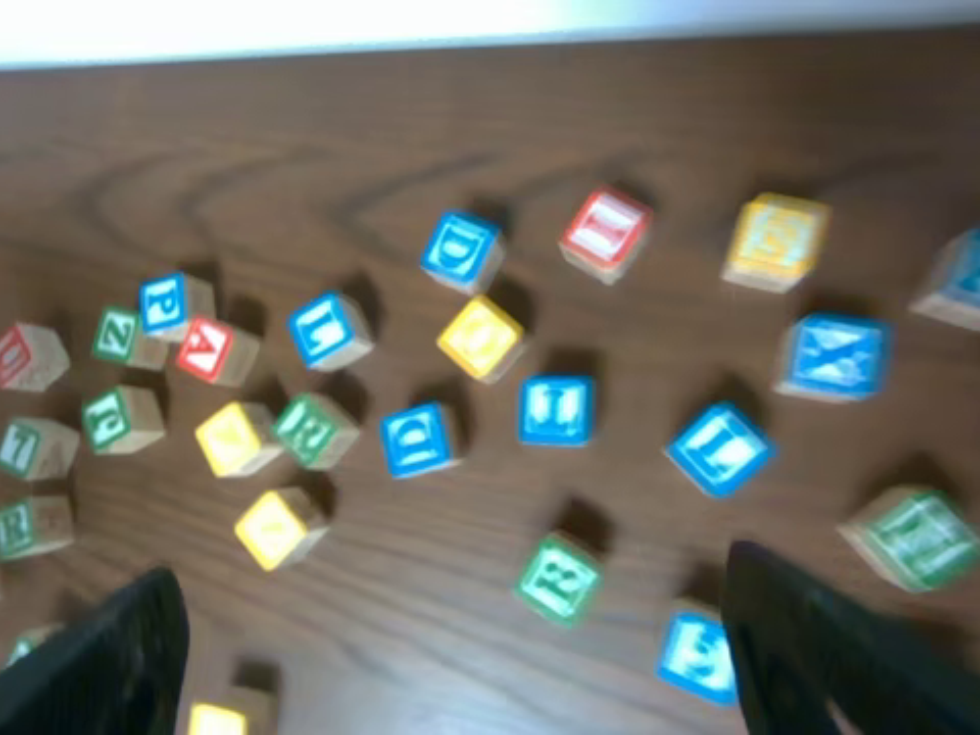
**Seen from the camera, in which direction would pushing the blue-topped cube @ [719, 450] sideways first bring it nearer to the yellow-faced cube @ [478, 339]: left or right?**
left

**Reading the camera's view from left to right, is the gripper reached before the blue-topped cube @ [719, 450]?**
yes

**Looking from the bottom of the picture upward, is the yellow-faced cube @ [478, 339] seen later than the green-framed cube @ [560, 574]?**
yes

**Pushing a blind up over this picture from the bottom, which disappears first: the green-framed cube @ [560, 574] or the yellow-faced cube @ [478, 339]?**
the green-framed cube

